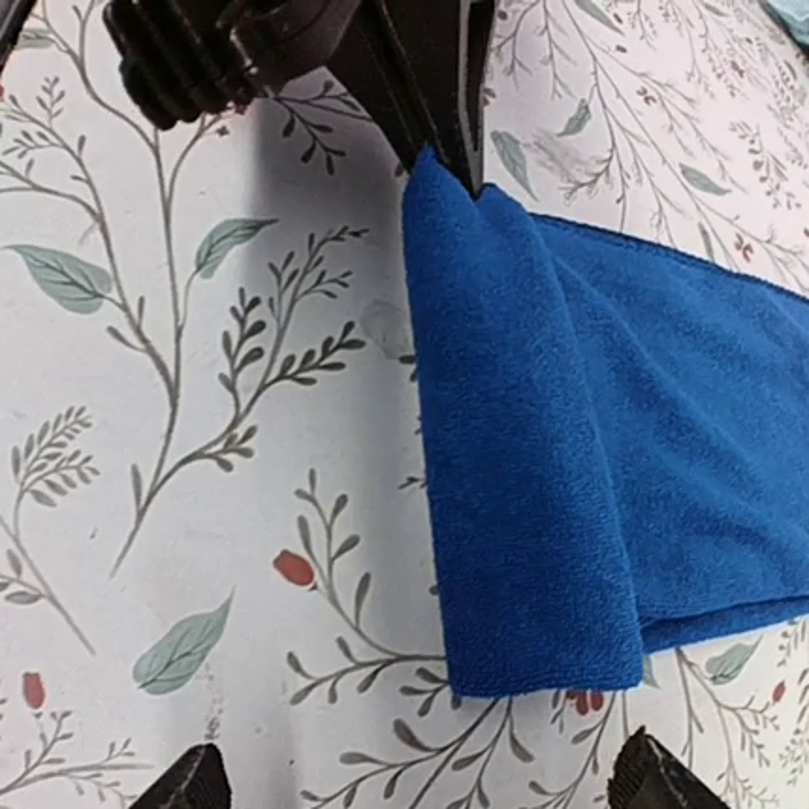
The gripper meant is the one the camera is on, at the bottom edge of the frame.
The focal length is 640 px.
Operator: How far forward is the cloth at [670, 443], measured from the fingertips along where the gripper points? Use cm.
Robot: 11
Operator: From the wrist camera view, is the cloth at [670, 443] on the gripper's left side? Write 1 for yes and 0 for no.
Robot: 0
